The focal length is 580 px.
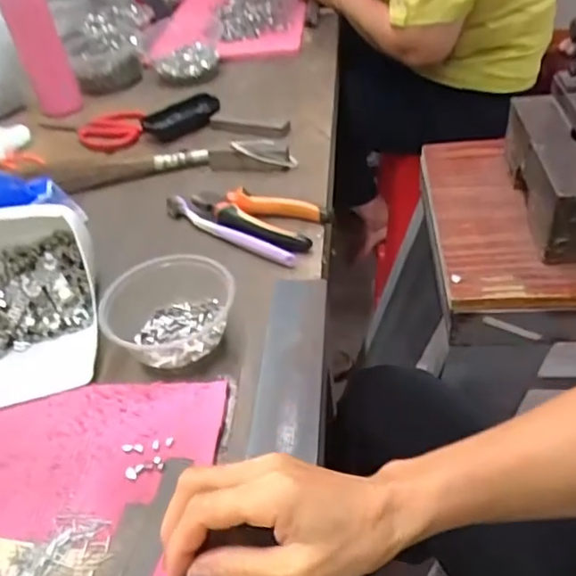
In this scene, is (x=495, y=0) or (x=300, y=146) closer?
(x=300, y=146)

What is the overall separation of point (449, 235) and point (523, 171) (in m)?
0.102

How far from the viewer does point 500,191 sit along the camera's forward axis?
668mm

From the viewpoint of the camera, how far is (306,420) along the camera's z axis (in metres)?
0.417

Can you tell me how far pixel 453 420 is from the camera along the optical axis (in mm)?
568

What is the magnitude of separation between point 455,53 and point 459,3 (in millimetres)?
110

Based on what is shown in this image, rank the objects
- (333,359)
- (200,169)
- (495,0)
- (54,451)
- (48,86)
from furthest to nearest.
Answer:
(333,359), (495,0), (48,86), (200,169), (54,451)

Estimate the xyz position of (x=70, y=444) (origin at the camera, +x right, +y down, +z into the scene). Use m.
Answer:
(-0.156, 0.112, 0.415)

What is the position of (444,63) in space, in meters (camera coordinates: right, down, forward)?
(0.281, -0.402, 1.038)

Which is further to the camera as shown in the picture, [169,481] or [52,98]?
[52,98]

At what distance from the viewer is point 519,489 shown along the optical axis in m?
0.331

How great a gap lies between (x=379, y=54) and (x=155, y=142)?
496 mm

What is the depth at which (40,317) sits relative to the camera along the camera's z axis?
0.503m

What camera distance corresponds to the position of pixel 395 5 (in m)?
0.960

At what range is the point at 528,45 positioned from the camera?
105.1cm

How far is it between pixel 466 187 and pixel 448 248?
0.120m

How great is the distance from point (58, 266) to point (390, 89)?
0.805 meters

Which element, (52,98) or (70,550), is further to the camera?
(52,98)

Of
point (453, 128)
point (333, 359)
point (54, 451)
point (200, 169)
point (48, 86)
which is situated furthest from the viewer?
point (333, 359)

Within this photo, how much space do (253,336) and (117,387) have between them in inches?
4.53

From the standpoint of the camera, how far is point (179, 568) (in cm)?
30.2

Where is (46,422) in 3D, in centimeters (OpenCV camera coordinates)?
(-18.0, 10.0, 43.2)

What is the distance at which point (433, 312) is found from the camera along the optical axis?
0.917 meters
